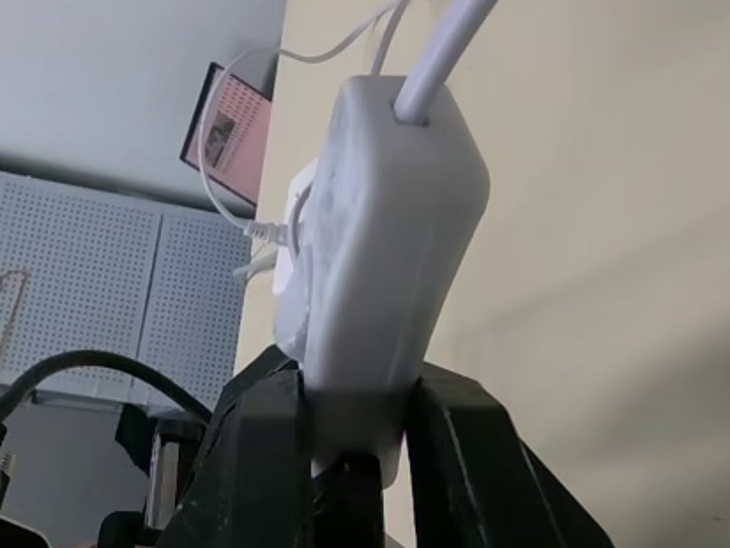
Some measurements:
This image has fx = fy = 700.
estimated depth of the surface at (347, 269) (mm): 76
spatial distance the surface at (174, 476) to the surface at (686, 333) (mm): 132
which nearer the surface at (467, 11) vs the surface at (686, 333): surface at (467, 11)
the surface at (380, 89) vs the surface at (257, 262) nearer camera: surface at (380, 89)
